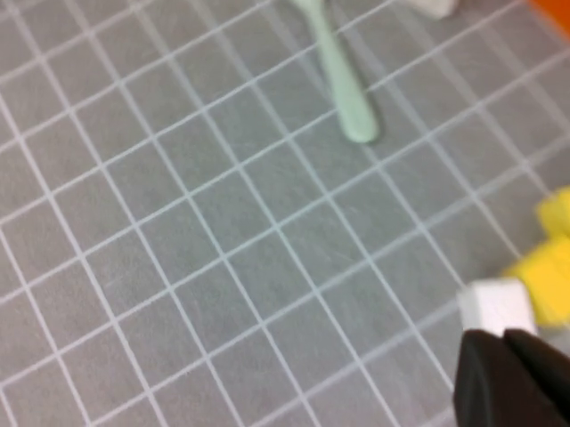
the spot at (474, 118) distance to camera:
14.6 in
depth to the spot at (225, 386):
13.0 in
the spot at (194, 156) camera range:
14.6 in
the spot at (484, 162) z-depth:
14.2 in
est. distance the spot at (23, 163) to the spot at (225, 386):
8.1 in
the spot at (23, 163) observed depth:
14.7 in
